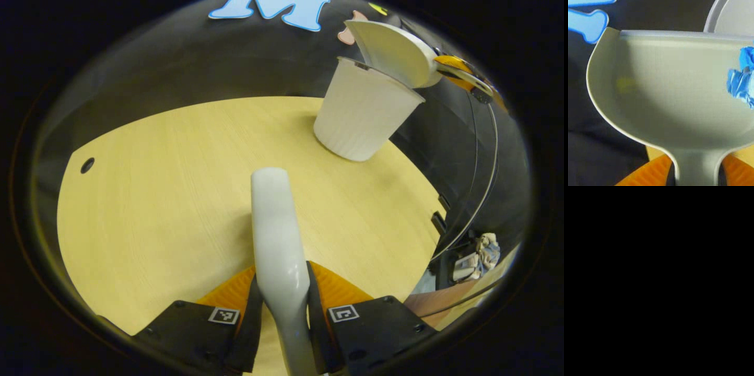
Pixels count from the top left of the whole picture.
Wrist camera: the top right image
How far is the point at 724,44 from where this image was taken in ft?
0.60

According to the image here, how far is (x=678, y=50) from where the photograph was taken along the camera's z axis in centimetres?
18.4

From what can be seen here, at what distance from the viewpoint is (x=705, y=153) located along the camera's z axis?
119 mm

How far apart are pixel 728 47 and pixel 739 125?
86 millimetres

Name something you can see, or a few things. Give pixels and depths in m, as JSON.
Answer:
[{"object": "dustpan", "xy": [681, 89], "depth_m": 0.170}]

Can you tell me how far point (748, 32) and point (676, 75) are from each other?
17.8 cm

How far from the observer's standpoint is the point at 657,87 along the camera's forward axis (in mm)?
173

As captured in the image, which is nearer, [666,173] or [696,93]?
[666,173]

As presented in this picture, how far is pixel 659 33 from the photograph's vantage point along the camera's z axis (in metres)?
0.19

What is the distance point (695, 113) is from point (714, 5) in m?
0.22

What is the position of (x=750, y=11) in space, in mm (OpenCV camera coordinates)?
(138, -146, 266)

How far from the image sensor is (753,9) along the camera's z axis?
263 millimetres

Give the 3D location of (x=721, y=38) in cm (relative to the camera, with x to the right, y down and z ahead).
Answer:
(5.8, -6.1, 18.0)

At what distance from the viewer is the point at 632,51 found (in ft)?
0.62

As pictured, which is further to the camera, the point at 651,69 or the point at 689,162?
the point at 651,69

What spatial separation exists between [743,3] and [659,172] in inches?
11.65

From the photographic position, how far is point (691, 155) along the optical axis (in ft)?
0.39
